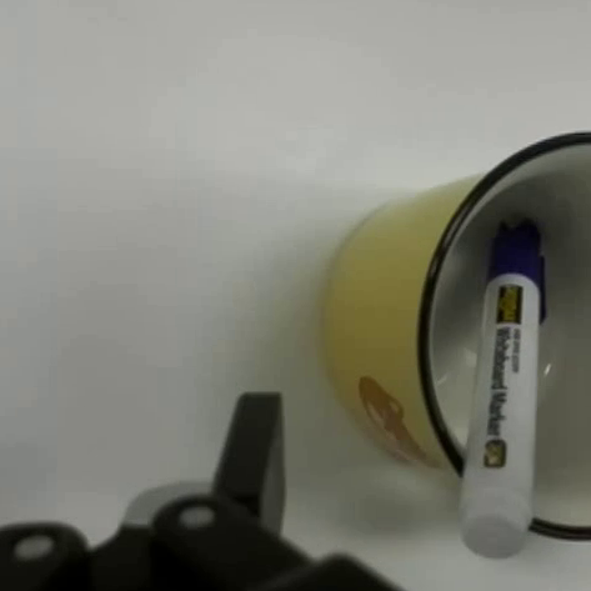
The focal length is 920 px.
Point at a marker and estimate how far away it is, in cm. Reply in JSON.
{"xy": [499, 456], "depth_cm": 19.0}
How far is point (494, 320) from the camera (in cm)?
23.5
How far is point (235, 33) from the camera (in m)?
0.266
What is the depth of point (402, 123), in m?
0.286
